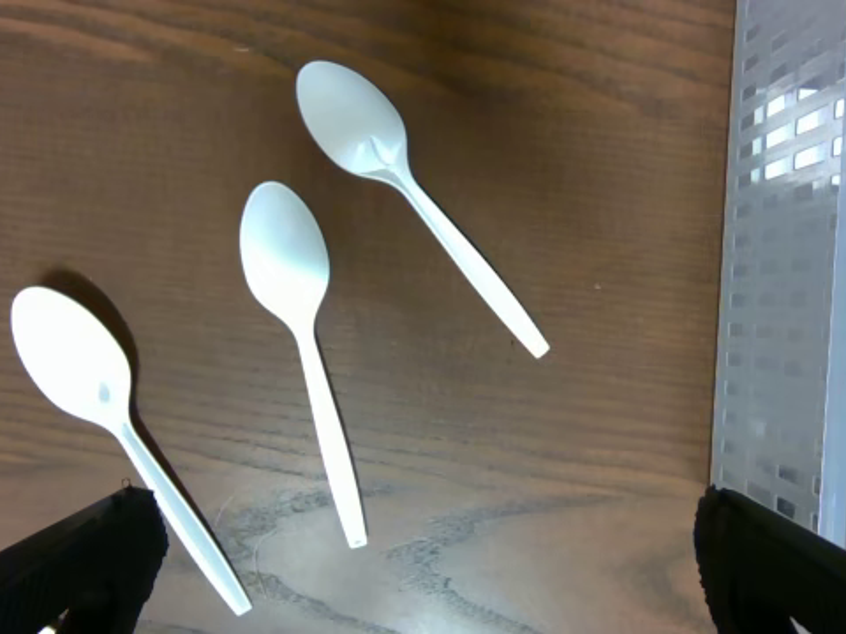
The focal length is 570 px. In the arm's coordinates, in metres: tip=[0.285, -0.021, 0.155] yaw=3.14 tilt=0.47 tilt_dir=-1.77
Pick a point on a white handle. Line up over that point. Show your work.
White handle: pixel (330, 430)
Where the gripper would land: (383, 394)
Error right in the picture ≈ -0.023 m
Error up in the picture ≈ -0.017 m
Picture right, in the arm's axes = (cos(yaw), sin(yaw)) = (cos(3.14), sin(3.14)) = (-1.000, 0.002)
Picture up, in the arm's axes = (-sin(yaw), cos(yaw)) = (-0.002, -1.000)
Move = error right × picture right + error up × picture up = -0.023 × (-1.000, 0.002) + (-0.017) × (-0.002, -1.000) = (0.023, 0.017) m
Target = tip + move = (0.285, -0.021) + (0.023, 0.017) = (0.308, -0.004) m
Length of the move = √(0.023² + 0.017²) = 0.029 m
Lined up to begin with (within 0.02 m)? 0.029 ≥ 0.02, so no
